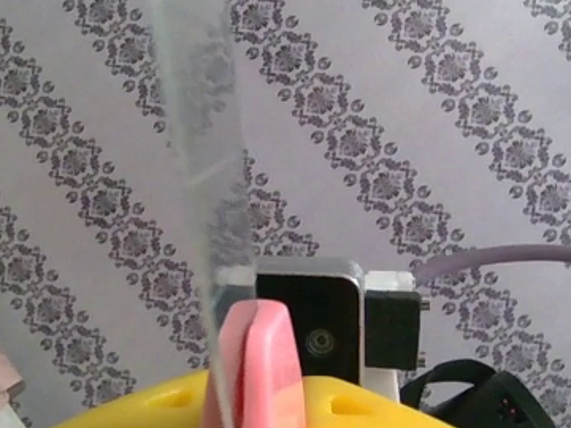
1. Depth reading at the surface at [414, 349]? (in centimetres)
The distance between the camera and the surface at [414, 349] comes out to 18.7 centimeters.
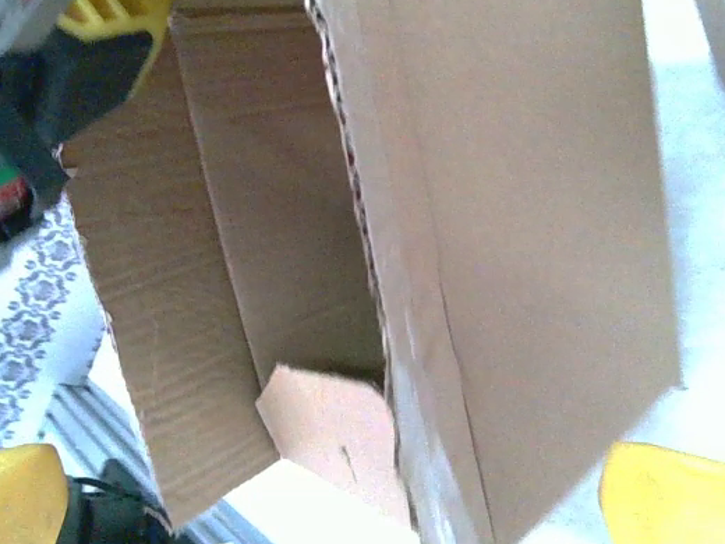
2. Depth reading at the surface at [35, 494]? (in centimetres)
The distance between the camera and the surface at [35, 494] comes out to 8.4 centimeters.
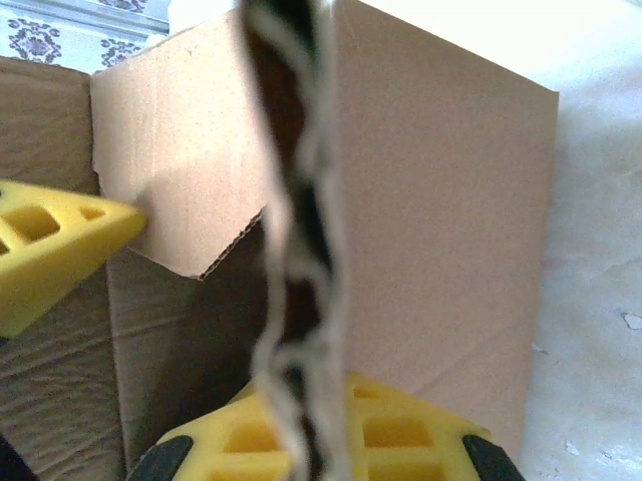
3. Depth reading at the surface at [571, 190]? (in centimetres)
The distance between the camera and the surface at [571, 190] comes out to 20.1 centimeters.
